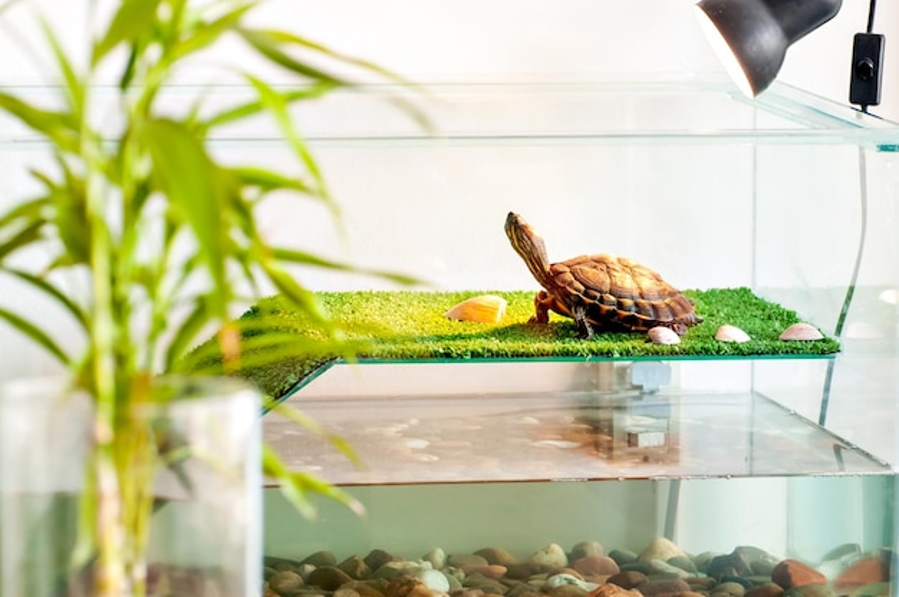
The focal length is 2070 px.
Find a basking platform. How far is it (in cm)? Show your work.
Pixel: (514, 332)
Opposite edges: (247, 323), (833, 340)
Size in pixels = sqrt((833 - 247)**2 + (340 - 323)**2) = 586 px
Actual size ~ 42.6 cm
Depth = focal length * actual size / size in pixels = 2070 * 42.6 / 586 = 150.5 cm
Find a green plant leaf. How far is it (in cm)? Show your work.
Pixel: (194, 195)
Opposite edges: (165, 119), (226, 316)
Size in pixels = sqrt((226 - 165)**2 + (316 - 119)**2) = 206 px
Actual size ~ 10.3 cm
Depth = focal length * actual size / size in pixels = 2070 * 10.3 / 206 = 103.5 cm
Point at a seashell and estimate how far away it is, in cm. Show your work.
Pixel: (478, 309)
Opposite edges: (444, 313), (504, 306)
Size in pixels = sqrt((504 - 444)**2 + (313 - 306)**2) = 60 px
Actual size ~ 4.5 cm
Depth = focal length * actual size / size in pixels = 2070 * 4.5 / 60 = 155.2 cm
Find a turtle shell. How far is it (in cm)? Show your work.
Pixel: (618, 294)
Opposite edges: (549, 276), (701, 319)
Size in pixels = sqrt((701 - 549)**2 + (319 - 276)**2) = 158 px
Actual size ~ 11.7 cm
Depth = focal length * actual size / size in pixels = 2070 * 11.7 / 158 = 153.3 cm
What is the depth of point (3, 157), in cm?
140.9
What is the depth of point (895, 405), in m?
1.488
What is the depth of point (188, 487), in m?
1.109
